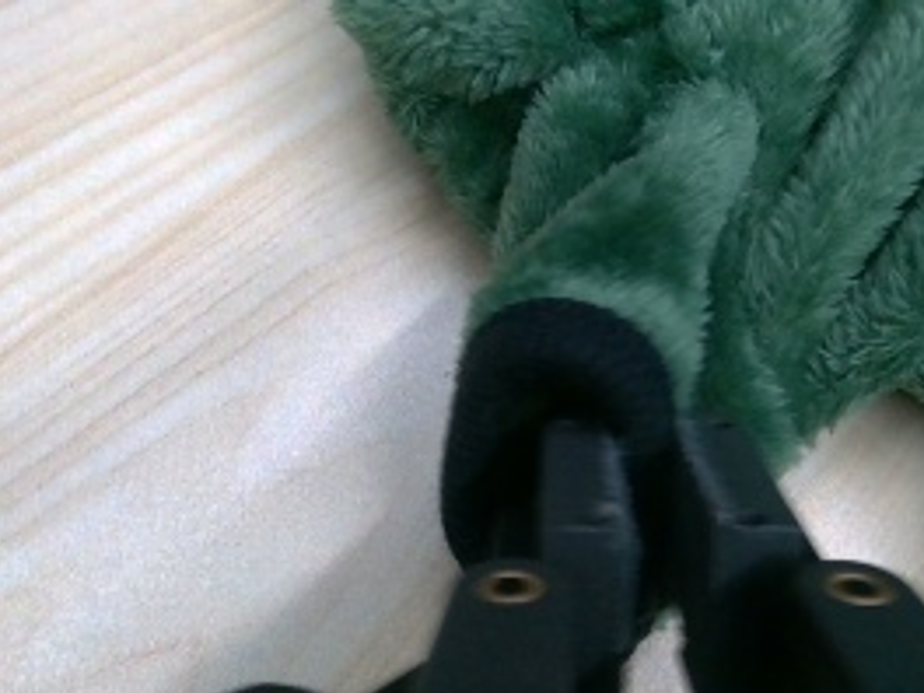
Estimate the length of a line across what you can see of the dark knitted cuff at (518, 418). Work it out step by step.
Real size ≈ 2.8 cm
Opposite edges: (445, 463), (646, 342)
Size in the image = sqrt((646 - 445)^2 + (463 - 342)^2) = 235 px
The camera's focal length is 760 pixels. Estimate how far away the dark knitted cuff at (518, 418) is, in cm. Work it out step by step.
Distance from the camera = focal length * real size / size in the image = 760 * 2.8 / 235 = 9.1 cm
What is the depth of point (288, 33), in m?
0.14
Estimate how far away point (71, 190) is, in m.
0.12
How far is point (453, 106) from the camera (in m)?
0.11
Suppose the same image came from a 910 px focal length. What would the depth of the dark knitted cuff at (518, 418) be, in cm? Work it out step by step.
Distance from the camera = focal length * real size / size in the image = 910 * 2.8 / 235 = 10.8 cm
